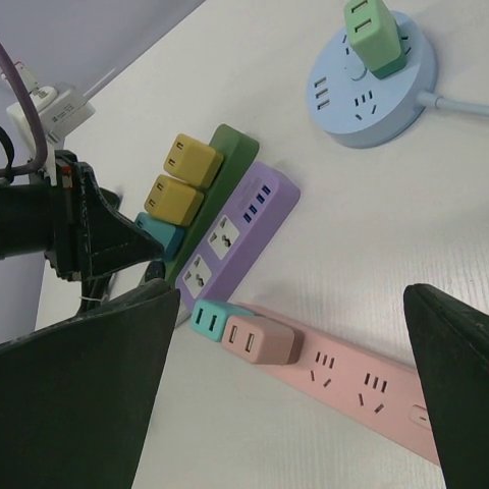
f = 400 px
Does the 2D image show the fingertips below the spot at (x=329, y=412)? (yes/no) no
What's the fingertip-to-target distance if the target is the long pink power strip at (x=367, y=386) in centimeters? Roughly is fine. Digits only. 14
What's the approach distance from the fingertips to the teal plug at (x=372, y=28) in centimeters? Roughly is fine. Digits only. 20
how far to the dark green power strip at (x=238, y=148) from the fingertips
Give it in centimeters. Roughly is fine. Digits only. 28
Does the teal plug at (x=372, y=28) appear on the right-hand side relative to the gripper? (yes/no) yes
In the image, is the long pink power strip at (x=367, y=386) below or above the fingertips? below
